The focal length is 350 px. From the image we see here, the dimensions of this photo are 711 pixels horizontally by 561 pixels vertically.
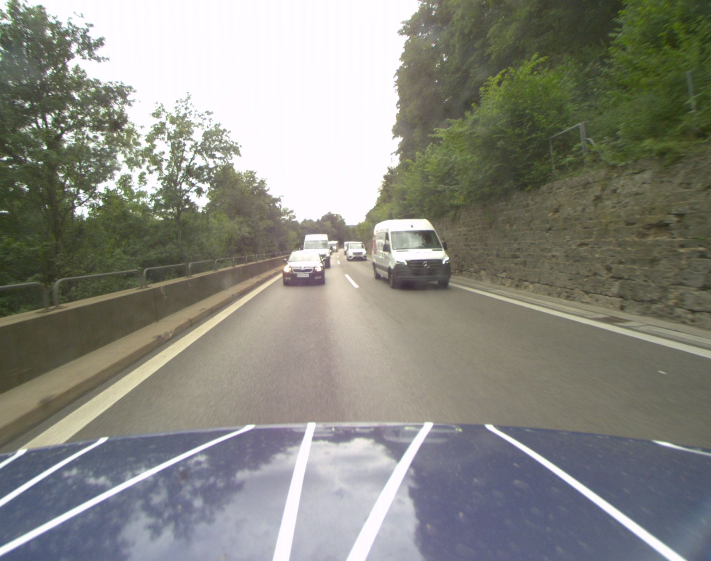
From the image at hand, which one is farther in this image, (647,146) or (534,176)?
(534,176)

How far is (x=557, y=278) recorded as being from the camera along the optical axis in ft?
31.5

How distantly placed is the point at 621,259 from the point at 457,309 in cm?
342

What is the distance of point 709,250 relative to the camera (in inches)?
249

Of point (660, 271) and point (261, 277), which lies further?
point (261, 277)

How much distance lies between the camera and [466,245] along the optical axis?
15579 mm

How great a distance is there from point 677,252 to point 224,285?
11368 millimetres

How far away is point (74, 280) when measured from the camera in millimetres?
10046

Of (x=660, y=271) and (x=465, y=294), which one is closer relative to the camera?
(x=660, y=271)

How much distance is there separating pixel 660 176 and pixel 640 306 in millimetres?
2532

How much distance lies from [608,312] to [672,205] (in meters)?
2.31

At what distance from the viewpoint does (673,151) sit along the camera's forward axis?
279 inches

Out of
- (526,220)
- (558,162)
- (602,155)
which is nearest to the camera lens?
(602,155)

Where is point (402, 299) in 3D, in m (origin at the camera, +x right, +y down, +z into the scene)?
(1.29, 0.53, 10.79)

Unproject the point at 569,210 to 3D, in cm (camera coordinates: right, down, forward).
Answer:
(543, -185, 965)

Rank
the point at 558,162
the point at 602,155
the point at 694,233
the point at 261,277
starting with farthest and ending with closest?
the point at 261,277 → the point at 558,162 → the point at 602,155 → the point at 694,233

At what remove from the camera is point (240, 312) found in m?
8.94

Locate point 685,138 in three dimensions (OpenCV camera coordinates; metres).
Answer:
(6.07, -2.68, 7.14)

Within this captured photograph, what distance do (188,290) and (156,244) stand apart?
48.1 feet

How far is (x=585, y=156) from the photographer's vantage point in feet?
31.9

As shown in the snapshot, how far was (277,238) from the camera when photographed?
6075 cm

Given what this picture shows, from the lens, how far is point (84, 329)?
457cm

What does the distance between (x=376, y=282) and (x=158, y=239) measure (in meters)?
14.1
